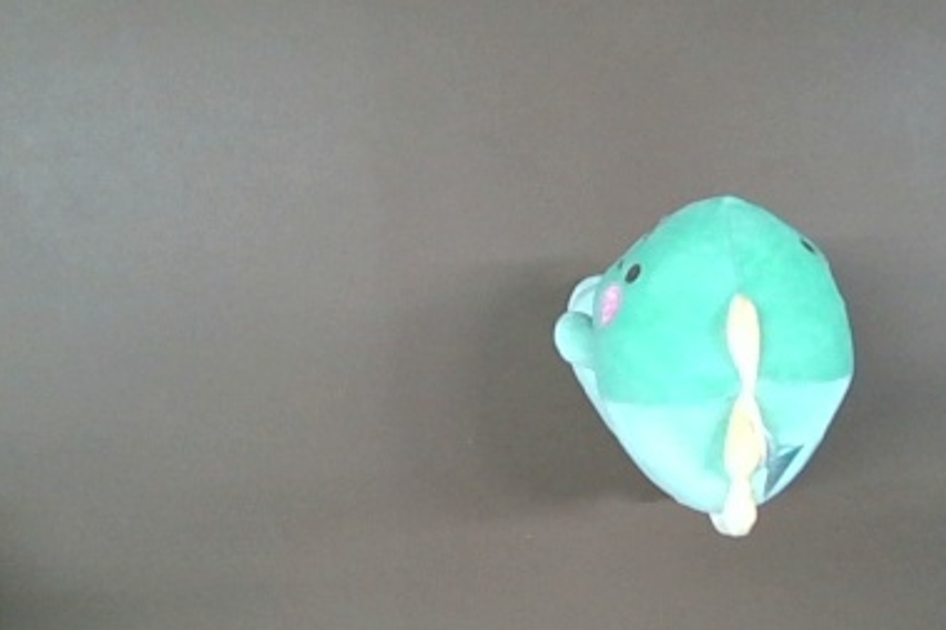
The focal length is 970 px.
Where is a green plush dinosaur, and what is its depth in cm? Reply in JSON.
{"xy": [710, 352], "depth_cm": 35.8}
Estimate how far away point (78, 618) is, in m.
0.563
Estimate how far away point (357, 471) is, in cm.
54.9
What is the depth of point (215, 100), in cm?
52.8
